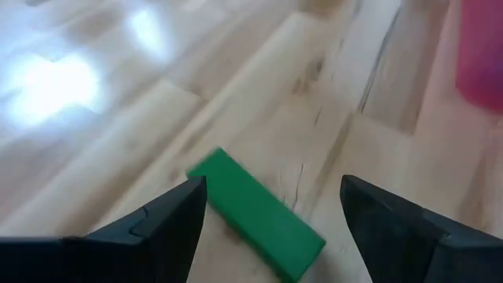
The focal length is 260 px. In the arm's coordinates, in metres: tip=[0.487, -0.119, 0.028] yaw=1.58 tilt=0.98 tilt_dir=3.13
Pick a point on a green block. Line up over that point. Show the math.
Green block: pixel (255, 214)
Spot straight below the gripper: (272, 206)
Error right in the picture ≈ -0.008 m
Error up in the picture ≈ -0.004 m
Picture right, in the arm's axes = (cos(yaw), sin(yaw)) = (cos(1.58), sin(1.58)) = (-0.009, 1.000)
Picture up, in the arm's axes = (-sin(yaw), cos(yaw)) = (-1.000, -0.009)
Move = error right × picture right + error up × picture up = -0.008 × (-0.009, 1.000) + (-0.004) × (-1.000, -0.009) = (0.004, -0.008) m
New position = tip + move = (0.487, -0.119) + (0.004, -0.008) = (0.491, -0.127) m
Distance to move = √(0.004² + (-0.008)²) = 0.009 m
Lined up before the move (within 0.02 m)? 0.009 < 0.02, so yes
